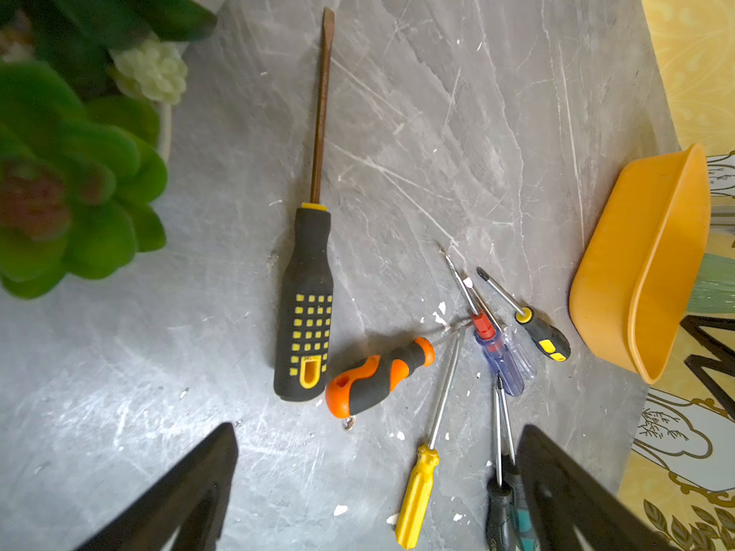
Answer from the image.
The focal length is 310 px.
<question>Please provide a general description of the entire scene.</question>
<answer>Several screwdrivers with variously coloured handles lie scattered on a grey, marble-like surface. Green succulent-like plants occupy the upper left corner, and a yellow-orange container stands on the right near a patterned yellow backdrop. Two dark gripper fingers extend into the view from the bottom edge.</answer>
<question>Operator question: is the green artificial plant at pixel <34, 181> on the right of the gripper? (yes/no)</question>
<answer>no</answer>
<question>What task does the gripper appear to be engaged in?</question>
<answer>The gripper appears to be positioned above a group of screwdrivers, possibly in order to pick up or sort them.</answer>
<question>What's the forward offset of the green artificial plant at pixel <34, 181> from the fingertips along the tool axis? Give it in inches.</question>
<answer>About 0.3 inches along the axis.</answer>
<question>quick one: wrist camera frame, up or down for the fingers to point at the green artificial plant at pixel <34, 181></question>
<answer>In the picture, up.</answer>
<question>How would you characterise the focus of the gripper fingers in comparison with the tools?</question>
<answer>The gripper fingers appear blurred, whereas the tools are comparatively sharp.</answer>
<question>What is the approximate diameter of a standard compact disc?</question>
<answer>A standard compact disc is approximately 12 centimetres in diameter.</answer>
